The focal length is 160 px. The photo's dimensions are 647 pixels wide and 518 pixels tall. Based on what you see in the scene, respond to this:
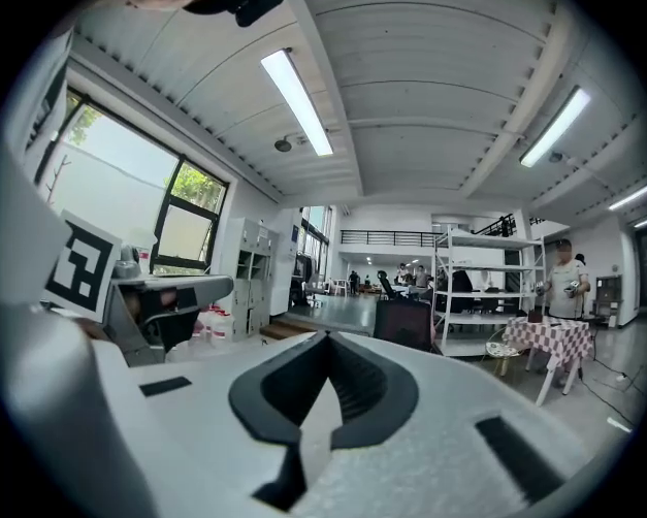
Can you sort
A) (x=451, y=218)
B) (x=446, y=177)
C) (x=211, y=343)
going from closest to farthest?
(x=211, y=343) → (x=446, y=177) → (x=451, y=218)

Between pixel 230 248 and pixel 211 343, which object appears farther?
pixel 230 248

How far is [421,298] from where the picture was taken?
2846mm

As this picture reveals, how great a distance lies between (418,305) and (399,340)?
0.33 meters

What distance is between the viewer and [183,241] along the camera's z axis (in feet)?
6.09

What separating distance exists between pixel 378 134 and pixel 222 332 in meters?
3.11

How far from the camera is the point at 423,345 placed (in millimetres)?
1040

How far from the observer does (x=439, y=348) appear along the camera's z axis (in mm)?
1685

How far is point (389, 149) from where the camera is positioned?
169.5 cm

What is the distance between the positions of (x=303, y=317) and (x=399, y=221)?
13.088ft

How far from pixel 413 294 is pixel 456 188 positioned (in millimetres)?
2246

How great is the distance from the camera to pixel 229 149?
1851 mm

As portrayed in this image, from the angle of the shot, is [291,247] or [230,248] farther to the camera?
[291,247]

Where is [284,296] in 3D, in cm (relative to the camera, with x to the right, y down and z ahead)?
(-78.6, 75.7, 302.4)

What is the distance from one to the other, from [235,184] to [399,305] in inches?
113.86

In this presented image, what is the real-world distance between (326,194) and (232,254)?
2.03m

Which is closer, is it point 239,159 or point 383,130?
point 383,130

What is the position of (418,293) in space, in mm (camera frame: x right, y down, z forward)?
(1997, 738, 2929)

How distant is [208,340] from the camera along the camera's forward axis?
1.64m

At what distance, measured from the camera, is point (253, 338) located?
7.040 feet

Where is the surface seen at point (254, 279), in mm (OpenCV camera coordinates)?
(-1075, 315, 2296)

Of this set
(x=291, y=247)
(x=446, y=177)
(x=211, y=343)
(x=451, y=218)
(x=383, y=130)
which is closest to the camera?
(x=383, y=130)

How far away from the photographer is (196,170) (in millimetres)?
1803
